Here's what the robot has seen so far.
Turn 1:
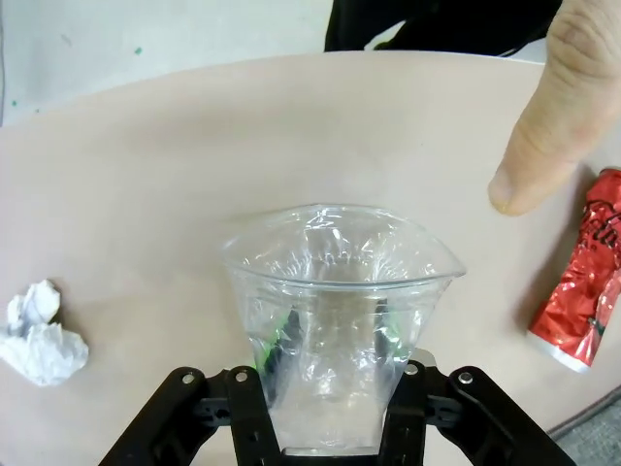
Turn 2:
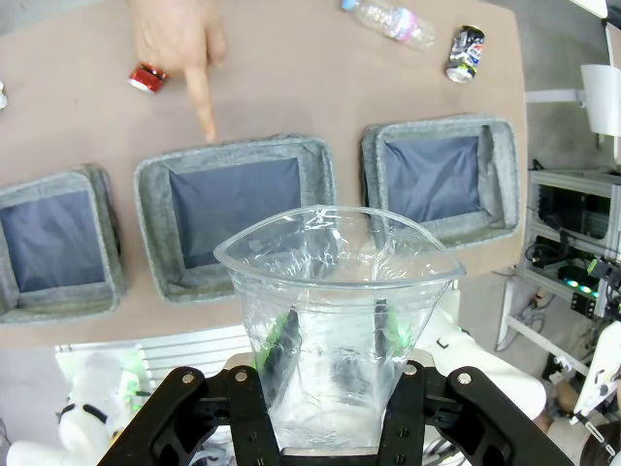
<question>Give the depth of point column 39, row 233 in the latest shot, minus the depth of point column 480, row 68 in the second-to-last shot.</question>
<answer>32 centimetres</answer>
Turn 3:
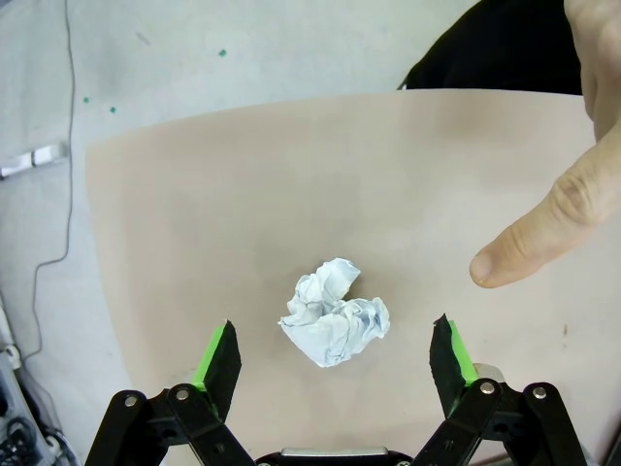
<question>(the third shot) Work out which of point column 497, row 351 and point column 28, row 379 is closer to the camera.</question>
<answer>point column 497, row 351</answer>
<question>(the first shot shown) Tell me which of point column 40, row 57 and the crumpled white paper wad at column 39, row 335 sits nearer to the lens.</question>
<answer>the crumpled white paper wad at column 39, row 335</answer>
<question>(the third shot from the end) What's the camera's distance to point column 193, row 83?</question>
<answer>15 centimetres</answer>
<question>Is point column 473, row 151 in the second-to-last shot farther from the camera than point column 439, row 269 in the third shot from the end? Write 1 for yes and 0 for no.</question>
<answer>1</answer>
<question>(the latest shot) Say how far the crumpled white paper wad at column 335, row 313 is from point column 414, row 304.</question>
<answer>6 centimetres</answer>
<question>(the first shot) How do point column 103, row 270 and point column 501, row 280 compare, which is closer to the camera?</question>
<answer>point column 103, row 270</answer>
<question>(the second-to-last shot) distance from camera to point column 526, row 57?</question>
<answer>155 centimetres</answer>
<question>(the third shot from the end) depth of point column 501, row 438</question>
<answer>8 centimetres</answer>
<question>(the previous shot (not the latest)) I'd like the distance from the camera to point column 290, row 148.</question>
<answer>54 centimetres</answer>
